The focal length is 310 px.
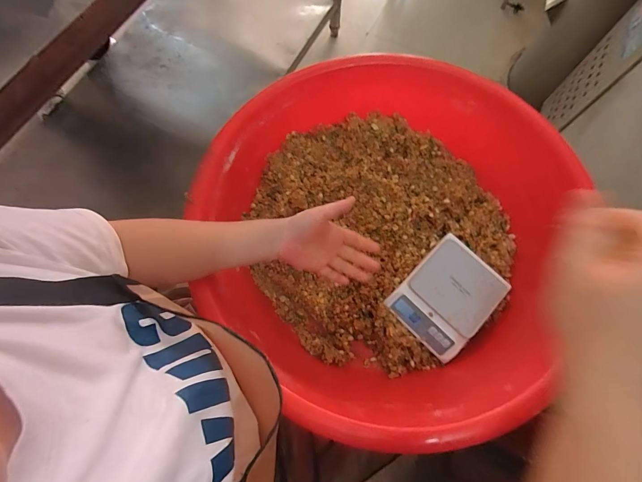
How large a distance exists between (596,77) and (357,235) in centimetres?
83.2

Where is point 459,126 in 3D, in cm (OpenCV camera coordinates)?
(27.9, -23.0, 63.2)

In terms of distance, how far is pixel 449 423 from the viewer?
395 mm

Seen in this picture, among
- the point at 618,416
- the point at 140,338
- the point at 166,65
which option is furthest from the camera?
the point at 166,65

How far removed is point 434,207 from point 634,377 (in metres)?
0.440

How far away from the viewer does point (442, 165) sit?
0.626 meters

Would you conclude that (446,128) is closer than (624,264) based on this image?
No

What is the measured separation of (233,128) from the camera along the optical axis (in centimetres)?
52.5

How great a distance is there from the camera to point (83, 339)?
0.221 metres

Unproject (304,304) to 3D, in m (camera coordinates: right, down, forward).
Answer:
(-0.031, 0.122, 0.601)

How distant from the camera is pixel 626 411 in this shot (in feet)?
0.611

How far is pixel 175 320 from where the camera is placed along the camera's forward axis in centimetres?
30.3

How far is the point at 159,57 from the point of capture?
125.4 centimetres

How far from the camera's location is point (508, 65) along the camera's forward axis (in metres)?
1.336

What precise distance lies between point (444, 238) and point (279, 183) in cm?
33.6

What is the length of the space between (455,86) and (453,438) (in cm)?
56.3

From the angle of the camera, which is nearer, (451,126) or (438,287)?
(438,287)

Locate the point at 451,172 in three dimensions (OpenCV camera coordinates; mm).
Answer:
(259, -137, 624)

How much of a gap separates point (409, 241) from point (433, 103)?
27.3 centimetres

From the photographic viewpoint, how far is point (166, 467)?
18.7 cm

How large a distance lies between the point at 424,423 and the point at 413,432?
0.060 ft

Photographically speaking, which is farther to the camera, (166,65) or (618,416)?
(166,65)

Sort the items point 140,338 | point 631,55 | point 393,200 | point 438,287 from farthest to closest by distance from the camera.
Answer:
point 631,55
point 393,200
point 438,287
point 140,338
